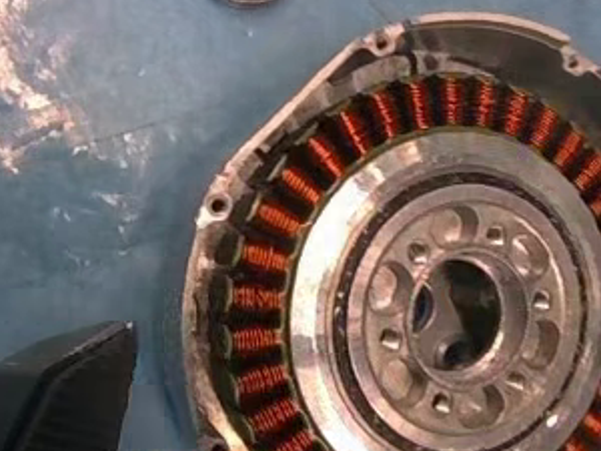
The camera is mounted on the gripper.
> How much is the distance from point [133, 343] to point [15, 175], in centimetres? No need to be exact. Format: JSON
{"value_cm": 6}
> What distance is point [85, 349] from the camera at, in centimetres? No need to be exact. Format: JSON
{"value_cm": 9}
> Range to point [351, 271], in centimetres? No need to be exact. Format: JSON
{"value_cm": 13}
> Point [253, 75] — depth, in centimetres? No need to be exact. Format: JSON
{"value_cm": 16}
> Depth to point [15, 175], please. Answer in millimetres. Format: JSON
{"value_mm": 143}
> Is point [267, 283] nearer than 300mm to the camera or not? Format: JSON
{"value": true}
